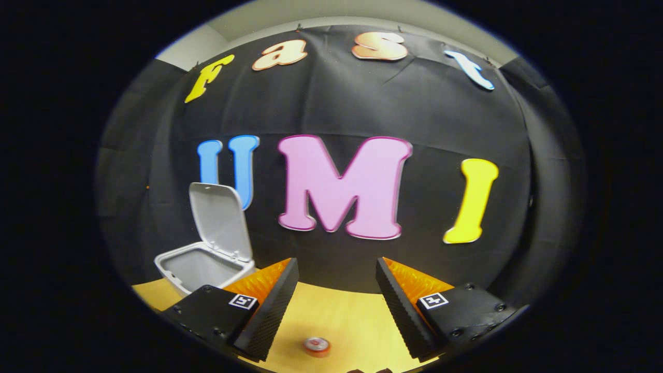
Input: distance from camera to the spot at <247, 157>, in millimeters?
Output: around 440 millimeters
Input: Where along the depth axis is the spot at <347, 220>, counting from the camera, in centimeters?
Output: around 42.7 centimeters
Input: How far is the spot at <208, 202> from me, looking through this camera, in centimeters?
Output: around 28.5 centimeters
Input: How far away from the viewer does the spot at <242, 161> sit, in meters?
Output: around 0.446 meters
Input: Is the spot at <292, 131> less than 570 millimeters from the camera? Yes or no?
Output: yes
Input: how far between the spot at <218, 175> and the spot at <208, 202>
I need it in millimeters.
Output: around 244 millimeters
